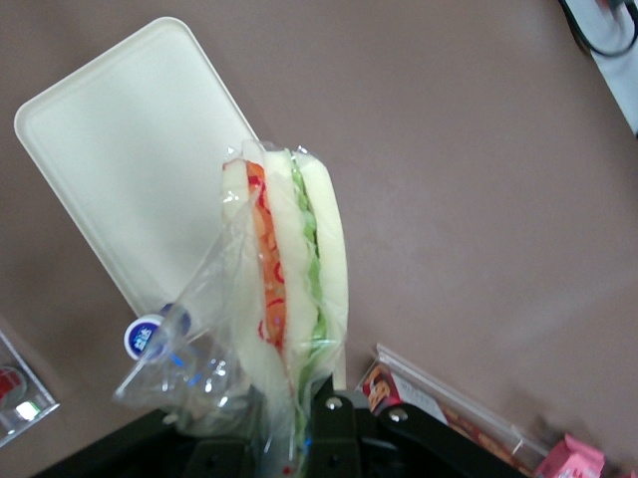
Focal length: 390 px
Operator: From the camera's point of view, how much farther is the spot at pixel (217, 17) than the spot at pixel (327, 463)? Reply in plain English.
Robot: In this image, the spot at pixel (217, 17) is behind the spot at pixel (327, 463) by roughly 16.6 in.
Operator: I want the one farther from the camera, the spot at pixel (359, 150) or the spot at pixel (317, 409). Reply in plain English.
Robot: From the camera's viewpoint, the farther of the spot at pixel (359, 150) and the spot at pixel (317, 409) is the spot at pixel (359, 150).
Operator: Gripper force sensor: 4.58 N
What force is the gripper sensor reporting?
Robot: 4.58 N
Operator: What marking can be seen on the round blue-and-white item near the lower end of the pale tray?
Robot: It has white lettering on a blue background.
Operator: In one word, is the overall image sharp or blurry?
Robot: Blurry
Operator: How far into the scene is the sandwich at (284, 300), counting from the camera? Reply in plain English.
Robot: The picture puts the sandwich at (284, 300) at a depth of 5.5 in.
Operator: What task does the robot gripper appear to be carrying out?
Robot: It appears to be handling a wrapped sandwich, perhaps moving it to or from the pale tray.
